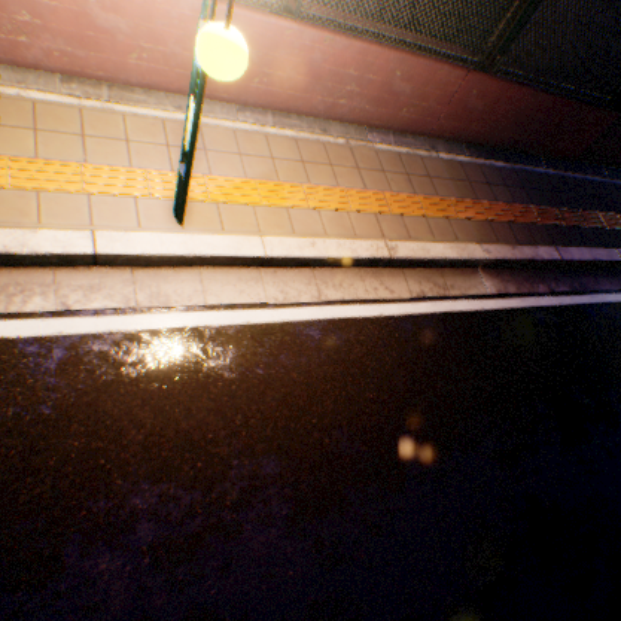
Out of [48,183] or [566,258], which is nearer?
[48,183]

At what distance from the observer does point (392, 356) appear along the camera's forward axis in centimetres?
466

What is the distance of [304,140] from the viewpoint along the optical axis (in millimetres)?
5596

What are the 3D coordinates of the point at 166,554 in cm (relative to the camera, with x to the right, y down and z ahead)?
(-94, 163, 323)

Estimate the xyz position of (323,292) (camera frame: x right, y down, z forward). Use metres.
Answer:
(0.16, -0.16, 4.80)

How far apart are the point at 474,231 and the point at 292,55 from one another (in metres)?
2.82

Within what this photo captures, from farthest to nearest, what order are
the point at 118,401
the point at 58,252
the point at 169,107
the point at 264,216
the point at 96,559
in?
1. the point at 169,107
2. the point at 264,216
3. the point at 58,252
4. the point at 118,401
5. the point at 96,559

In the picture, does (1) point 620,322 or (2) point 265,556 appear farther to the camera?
(1) point 620,322

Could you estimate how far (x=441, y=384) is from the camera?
184 inches

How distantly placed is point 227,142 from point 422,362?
9.91ft

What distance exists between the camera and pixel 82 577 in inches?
120

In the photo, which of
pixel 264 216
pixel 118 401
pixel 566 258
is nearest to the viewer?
pixel 118 401

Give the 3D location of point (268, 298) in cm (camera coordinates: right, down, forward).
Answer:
(-36, -10, 455)

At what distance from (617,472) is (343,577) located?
3436mm

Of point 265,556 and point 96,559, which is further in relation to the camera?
point 265,556

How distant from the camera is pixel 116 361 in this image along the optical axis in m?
3.83

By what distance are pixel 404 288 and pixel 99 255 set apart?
2.92 metres

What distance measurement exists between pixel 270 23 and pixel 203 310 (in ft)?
9.17

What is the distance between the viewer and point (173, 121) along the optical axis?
5062mm

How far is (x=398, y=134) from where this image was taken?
6.24 m

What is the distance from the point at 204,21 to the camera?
3160 millimetres

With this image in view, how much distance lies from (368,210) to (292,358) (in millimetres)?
2010

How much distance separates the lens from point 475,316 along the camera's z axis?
5.34 meters
